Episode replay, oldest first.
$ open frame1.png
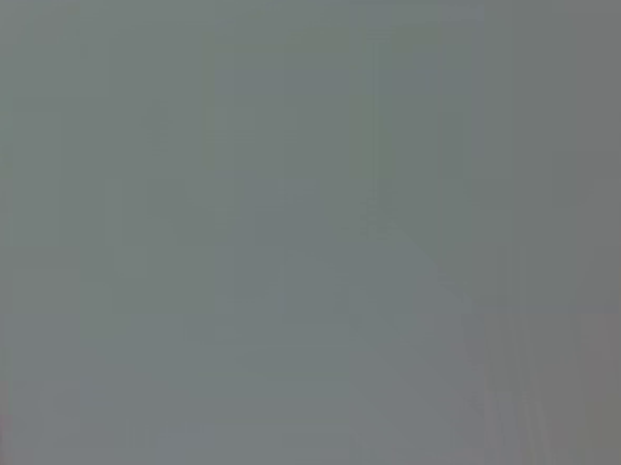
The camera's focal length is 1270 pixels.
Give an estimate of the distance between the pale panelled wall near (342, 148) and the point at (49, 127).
110 millimeters
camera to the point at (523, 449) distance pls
501 millimeters
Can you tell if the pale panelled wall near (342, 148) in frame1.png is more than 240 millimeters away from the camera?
yes
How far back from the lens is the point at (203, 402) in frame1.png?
445 millimeters
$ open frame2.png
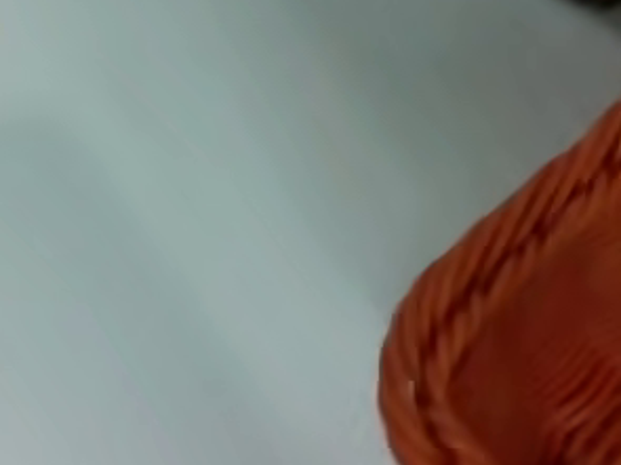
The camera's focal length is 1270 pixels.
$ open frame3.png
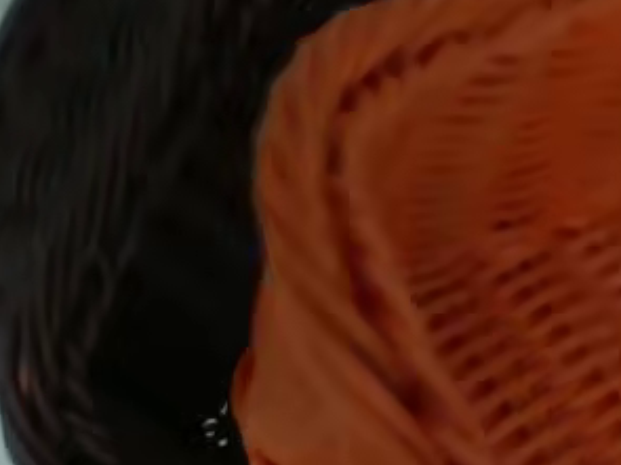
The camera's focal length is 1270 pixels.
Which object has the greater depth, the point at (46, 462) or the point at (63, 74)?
the point at (63, 74)
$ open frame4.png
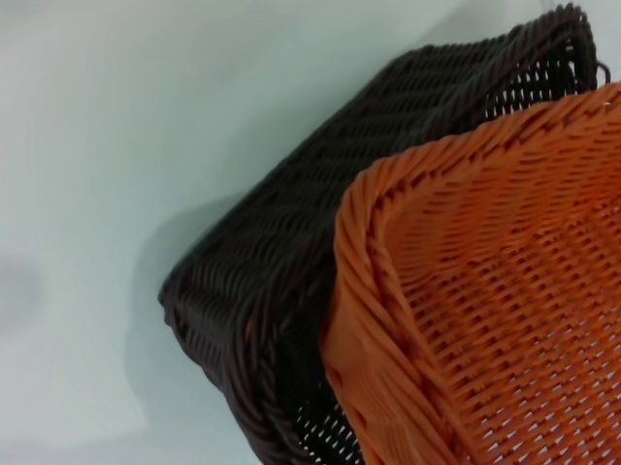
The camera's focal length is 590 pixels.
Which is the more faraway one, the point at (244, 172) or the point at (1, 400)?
the point at (244, 172)
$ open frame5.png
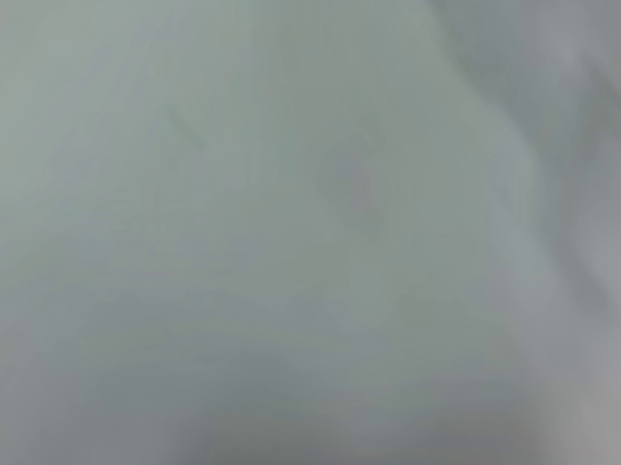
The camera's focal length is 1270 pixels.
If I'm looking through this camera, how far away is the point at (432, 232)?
443 millimeters
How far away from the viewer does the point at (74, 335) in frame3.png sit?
245 millimeters
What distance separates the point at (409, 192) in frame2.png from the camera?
360 millimeters
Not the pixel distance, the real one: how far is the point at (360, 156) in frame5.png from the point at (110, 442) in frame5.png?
131 millimeters
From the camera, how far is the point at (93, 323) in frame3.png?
248 millimeters
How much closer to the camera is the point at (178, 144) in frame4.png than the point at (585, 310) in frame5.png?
260 millimeters
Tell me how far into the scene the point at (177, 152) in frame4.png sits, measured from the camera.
276 millimeters
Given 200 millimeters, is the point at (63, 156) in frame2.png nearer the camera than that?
no
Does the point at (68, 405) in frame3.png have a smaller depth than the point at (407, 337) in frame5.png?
yes
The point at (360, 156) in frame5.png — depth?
408 millimeters
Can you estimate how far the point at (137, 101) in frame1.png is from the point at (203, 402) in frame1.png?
107 millimeters
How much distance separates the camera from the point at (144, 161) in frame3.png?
250 millimeters
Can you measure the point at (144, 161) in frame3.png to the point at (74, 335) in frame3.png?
37 millimeters
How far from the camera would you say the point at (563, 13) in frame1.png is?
519 millimeters
